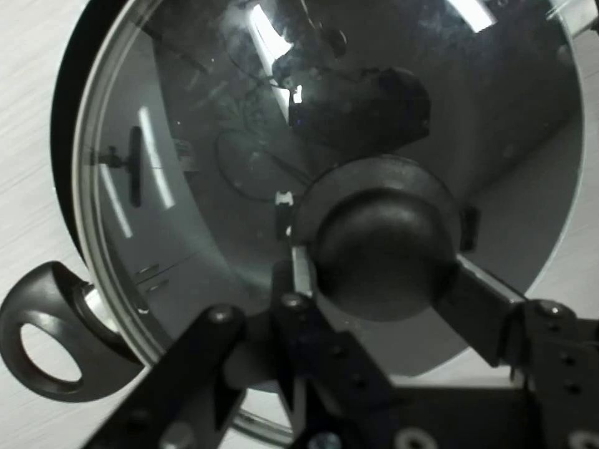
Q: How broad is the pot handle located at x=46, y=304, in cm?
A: 6.4
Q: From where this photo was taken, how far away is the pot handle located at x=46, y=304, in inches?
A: 10.3
